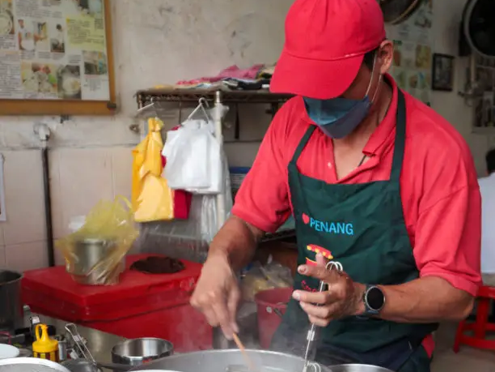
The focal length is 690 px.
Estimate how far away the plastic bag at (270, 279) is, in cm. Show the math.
Endpoints: (241, 280), (293, 280)
True span ≈ 29.8 cm
Span in pixels = 293 - 241 = 52 px
Distance from the camera = focal length · true span / span in pixels = 690 · 29.8 / 52 = 395.4 cm
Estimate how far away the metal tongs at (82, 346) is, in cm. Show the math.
Endpoints: (68, 323), (86, 361)
True span ≈ 12.2 cm
Span in pixels = √((86 - 68)² + (361 - 323)²) = 42 px
Distance from the camera = focal length · true span / span in pixels = 690 · 12.2 / 42 = 200.4 cm
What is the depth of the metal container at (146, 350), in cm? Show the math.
Endpoints: (111, 355), (173, 348)
True span ≈ 18.1 cm
Span in pixels = √((173 - 111)² + (355 - 348)²) = 62 px
Distance from the camera = focal length · true span / span in pixels = 690 · 18.1 / 62 = 201.4 cm
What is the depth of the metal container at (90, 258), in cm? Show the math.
Endpoints: (92, 238), (92, 284)
True span ≈ 18.9 cm
Span in pixels = 284 - 238 = 46 px
Distance from the camera = focal length · true span / span in pixels = 690 · 18.9 / 46 = 283.5 cm
